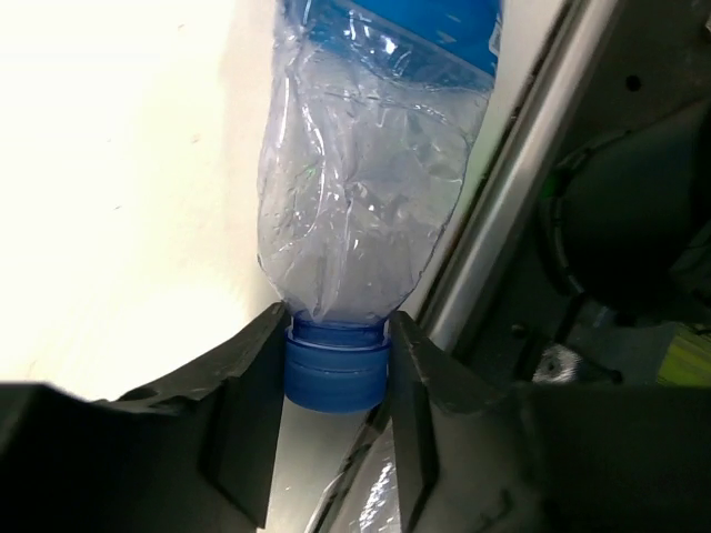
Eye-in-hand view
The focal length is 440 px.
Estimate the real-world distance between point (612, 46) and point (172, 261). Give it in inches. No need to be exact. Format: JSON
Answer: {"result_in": 7}
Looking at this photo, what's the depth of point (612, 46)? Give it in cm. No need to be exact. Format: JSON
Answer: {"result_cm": 16}
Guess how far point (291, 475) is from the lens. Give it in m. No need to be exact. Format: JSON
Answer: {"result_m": 0.15}
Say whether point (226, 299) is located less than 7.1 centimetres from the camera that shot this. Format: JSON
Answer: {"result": false}
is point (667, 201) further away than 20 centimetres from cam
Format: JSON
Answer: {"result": false}
